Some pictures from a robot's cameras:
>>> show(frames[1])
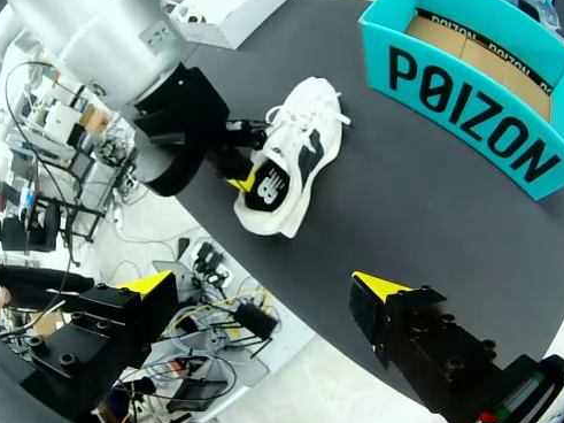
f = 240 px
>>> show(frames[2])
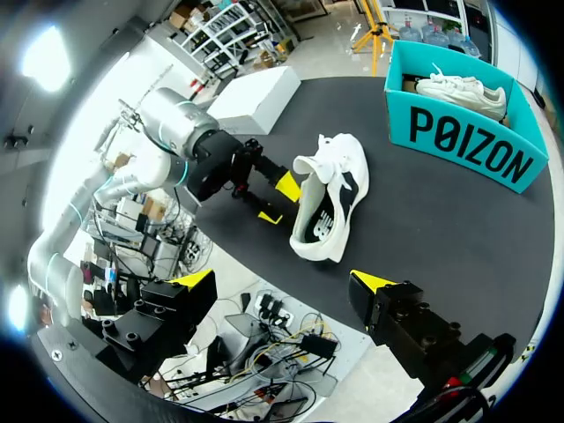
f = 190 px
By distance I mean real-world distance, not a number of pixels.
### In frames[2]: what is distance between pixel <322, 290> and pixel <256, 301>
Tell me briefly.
Close to 89.4 centimetres.

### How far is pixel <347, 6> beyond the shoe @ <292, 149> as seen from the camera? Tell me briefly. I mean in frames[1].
Just about 12.6 centimetres.

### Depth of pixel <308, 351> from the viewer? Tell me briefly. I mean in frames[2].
Maybe 81.4 centimetres.

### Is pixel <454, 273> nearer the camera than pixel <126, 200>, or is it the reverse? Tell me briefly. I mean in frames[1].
Pixel <454, 273>.

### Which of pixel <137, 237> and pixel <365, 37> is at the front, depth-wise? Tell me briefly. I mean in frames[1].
Pixel <365, 37>, it seems.

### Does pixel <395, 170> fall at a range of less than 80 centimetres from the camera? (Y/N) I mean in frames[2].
Y.

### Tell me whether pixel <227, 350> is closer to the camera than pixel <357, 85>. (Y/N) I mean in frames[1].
N.

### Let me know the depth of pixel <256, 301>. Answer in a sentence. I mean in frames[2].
I'd estimate 108.9 centimetres.

